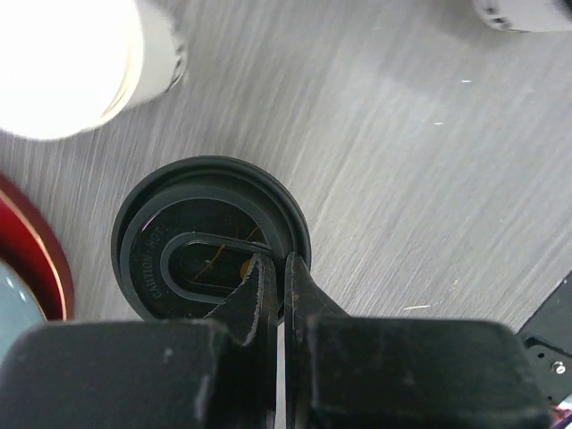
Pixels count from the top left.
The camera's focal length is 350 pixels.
Give me the depth of point column 333, row 279. Use cm. A rough figure will do.
about 33 cm
How far off is point column 554, row 302 from whoever took this picture? Use cm. A rough figure will do.
about 32 cm
depth from camera for point column 451, row 52
Use cm. A rough figure will do.
about 25 cm
What's the depth to point column 431, row 393? Use cm. A rough figure will do.
about 3 cm
